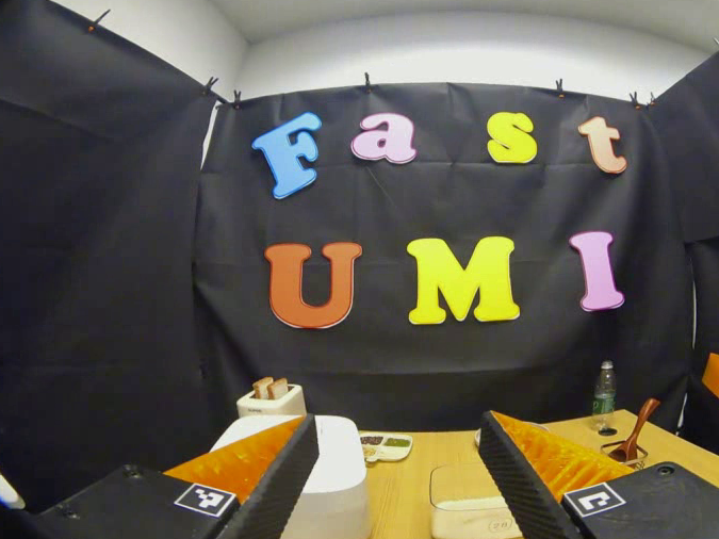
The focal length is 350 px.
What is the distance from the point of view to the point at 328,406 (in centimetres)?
94.4

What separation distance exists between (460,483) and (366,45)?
2359mm

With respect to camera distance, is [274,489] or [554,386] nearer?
[274,489]

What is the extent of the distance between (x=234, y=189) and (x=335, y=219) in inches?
15.72

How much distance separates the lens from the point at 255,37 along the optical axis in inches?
71.00

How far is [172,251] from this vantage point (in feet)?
3.156

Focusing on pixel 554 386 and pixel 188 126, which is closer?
pixel 554 386

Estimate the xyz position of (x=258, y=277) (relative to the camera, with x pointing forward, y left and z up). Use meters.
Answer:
(1.067, 0.329, -0.029)

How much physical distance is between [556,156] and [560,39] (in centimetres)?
124.4

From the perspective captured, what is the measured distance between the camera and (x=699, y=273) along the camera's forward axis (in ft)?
2.149

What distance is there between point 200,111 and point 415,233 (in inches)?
38.00

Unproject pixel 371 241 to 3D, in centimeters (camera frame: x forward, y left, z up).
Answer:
(104.7, -3.5, 9.9)

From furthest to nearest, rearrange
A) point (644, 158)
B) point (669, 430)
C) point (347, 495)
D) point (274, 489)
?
point (644, 158), point (669, 430), point (347, 495), point (274, 489)

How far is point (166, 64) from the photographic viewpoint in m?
0.880

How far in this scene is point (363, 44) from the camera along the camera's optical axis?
168.2cm

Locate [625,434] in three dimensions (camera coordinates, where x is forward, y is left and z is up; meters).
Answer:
(0.536, -0.620, -0.462)

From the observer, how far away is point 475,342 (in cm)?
93.3

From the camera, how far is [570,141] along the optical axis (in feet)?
3.151

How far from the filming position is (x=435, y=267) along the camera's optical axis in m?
1.001

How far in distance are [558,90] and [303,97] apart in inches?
40.16

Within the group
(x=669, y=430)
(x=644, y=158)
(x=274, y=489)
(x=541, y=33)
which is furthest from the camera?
(x=541, y=33)

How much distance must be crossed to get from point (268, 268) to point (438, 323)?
564 millimetres

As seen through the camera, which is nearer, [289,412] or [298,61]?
[289,412]
